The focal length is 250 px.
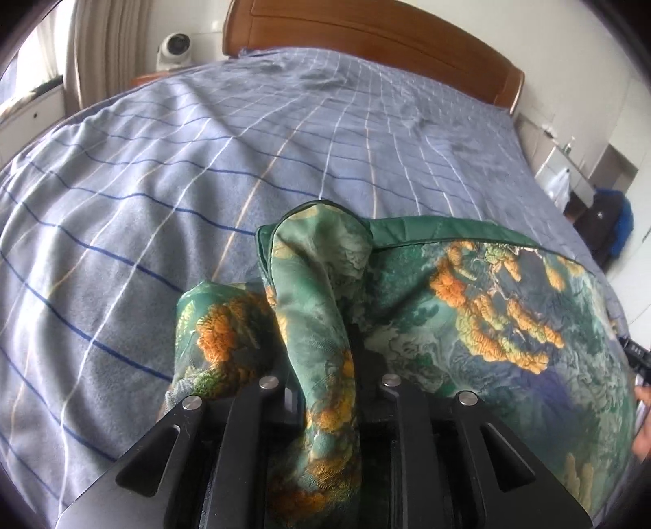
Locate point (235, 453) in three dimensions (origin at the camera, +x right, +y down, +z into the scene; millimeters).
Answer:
(-23, 48, 47)

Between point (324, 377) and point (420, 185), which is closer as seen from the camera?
point (324, 377)

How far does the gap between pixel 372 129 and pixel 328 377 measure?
0.431m

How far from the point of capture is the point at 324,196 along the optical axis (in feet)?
0.671

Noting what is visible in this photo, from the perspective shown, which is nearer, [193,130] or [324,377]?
[324,377]

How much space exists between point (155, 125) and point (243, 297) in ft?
1.050

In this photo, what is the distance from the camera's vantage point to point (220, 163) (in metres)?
0.192

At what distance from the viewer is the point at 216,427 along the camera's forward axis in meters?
0.062

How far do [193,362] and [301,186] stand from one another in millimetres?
167

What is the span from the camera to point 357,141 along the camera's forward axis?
1.054ft

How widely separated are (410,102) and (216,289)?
1.051 metres

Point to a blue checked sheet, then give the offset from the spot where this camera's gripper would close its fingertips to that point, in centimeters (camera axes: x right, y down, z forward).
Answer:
(244, 154), offset (-8.0, -14.4, 8.4)

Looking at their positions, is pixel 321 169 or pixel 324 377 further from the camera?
pixel 321 169

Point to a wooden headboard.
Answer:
(366, 37)

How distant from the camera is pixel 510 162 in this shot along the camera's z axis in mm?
776

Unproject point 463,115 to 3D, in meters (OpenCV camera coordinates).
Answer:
(0.694, -0.771, 0.954)

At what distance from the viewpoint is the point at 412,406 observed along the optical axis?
6.8cm

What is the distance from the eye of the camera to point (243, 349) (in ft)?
0.301

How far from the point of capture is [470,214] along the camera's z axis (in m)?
0.263
